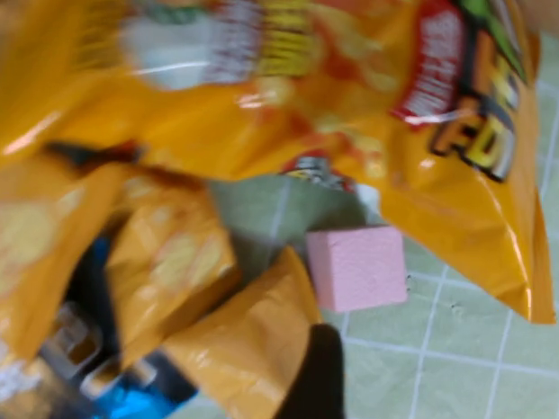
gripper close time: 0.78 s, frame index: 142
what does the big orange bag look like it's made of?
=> it looks like shiny, thin plastic.
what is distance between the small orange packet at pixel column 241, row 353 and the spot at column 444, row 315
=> 0.128 m
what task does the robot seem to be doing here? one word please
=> grasping
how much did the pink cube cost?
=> i can't tell its price from a photo.
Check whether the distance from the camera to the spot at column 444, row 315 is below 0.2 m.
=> no
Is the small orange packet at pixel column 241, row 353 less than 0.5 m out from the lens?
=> yes
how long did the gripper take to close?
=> 0.78 s
